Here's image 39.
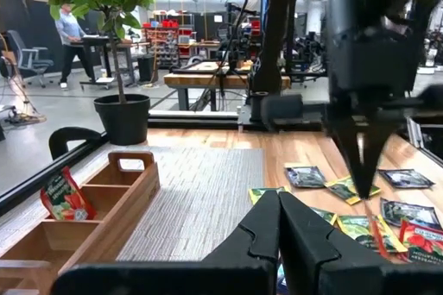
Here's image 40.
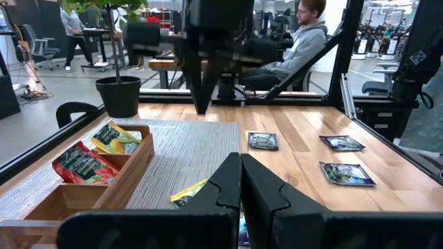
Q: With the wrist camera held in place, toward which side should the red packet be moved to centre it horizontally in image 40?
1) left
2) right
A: 2
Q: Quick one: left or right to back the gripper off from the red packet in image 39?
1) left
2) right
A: 1
